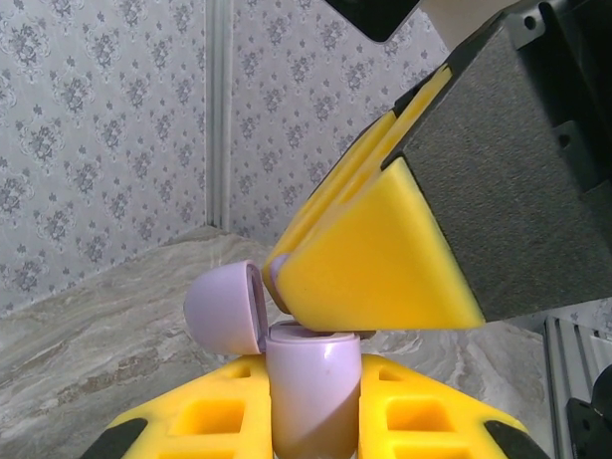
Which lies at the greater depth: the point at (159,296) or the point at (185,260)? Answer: point at (185,260)
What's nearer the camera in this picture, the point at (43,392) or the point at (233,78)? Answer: point at (43,392)
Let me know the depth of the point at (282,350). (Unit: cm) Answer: 7
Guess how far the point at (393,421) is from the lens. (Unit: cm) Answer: 7
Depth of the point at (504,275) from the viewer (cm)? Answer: 7
